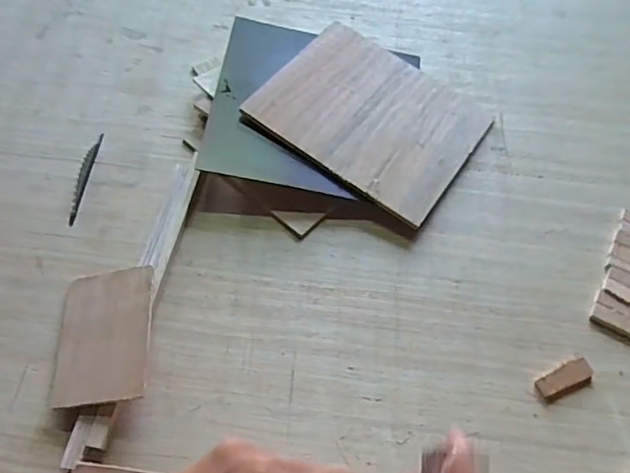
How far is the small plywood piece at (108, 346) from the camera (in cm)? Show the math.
Opposite edges: (110, 271), (97, 404)
True size ≈ 15.2 cm
Size in the image = √((110 − 97)² + (404 − 271)²) = 134 px
Focal length ≈ 520 px
Depth = focal length × true size ÷ size in the image = 520 × 15.2 ÷ 134 = 59.0 cm
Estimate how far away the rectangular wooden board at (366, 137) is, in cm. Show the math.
Opposite edges: (286, 64), (456, 176)
True size ≈ 29.3 cm
Size in the image = √((456 − 286)² + (176 − 64)²) = 204 px
Depth = focal length × true size ÷ size in the image = 520 × 29.3 ÷ 204 = 74.7 cm
